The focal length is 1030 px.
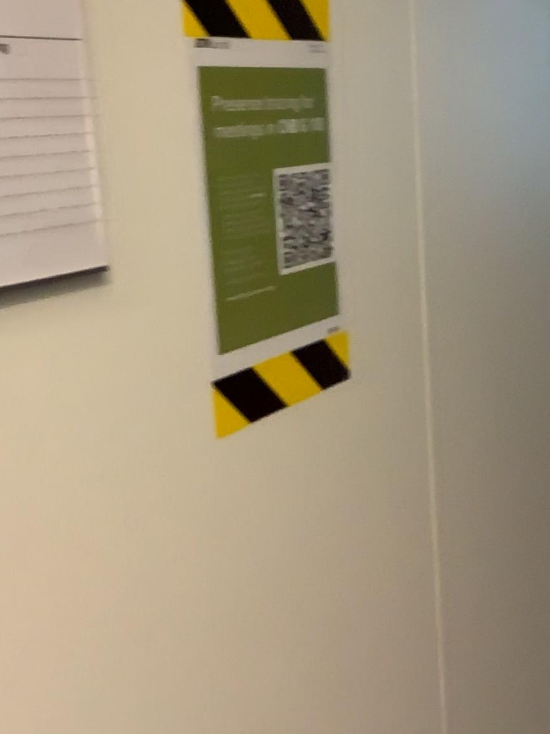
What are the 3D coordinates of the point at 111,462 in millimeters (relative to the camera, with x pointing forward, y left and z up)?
(759, 119, -69)

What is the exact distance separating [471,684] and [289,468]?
522 mm

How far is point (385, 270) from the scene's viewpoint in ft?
3.48

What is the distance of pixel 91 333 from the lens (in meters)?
0.73

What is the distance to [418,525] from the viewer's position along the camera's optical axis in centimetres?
117

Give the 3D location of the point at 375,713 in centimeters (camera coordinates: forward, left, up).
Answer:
(112, -11, -36)

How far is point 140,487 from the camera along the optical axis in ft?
2.58

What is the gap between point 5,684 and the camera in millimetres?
694

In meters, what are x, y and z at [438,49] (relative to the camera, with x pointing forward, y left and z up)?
(1.12, -0.18, 0.35)

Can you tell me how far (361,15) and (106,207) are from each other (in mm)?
400

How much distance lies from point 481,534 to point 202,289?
638 millimetres

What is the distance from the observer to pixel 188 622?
2.77 feet

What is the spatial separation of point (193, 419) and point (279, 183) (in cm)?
22

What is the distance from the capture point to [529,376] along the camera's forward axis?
4.63ft

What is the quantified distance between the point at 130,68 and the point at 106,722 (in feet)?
1.56

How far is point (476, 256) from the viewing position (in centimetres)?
124

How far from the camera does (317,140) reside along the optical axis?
3.09 ft
